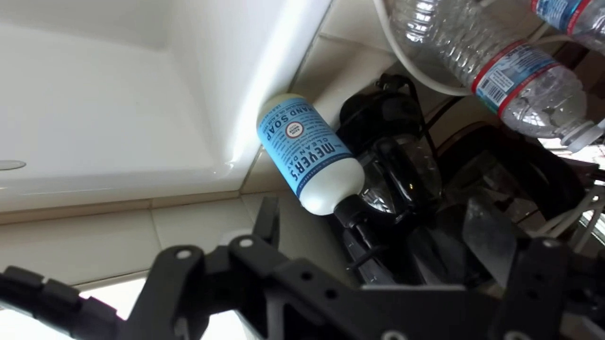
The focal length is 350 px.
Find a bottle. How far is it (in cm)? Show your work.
Pixel: (307, 151)
Endpoints: (280, 172), (334, 131)
Span in the image = sqrt((334 - 280)**2 + (172 - 131)**2) = 68 px
Real span ~ 6.4 cm
Distance from the camera = focal length * real span / span in the image = 350 * 6.4 / 68 = 32.9 cm
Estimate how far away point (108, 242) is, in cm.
35.2
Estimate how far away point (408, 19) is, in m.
0.332
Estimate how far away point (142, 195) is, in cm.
38.4
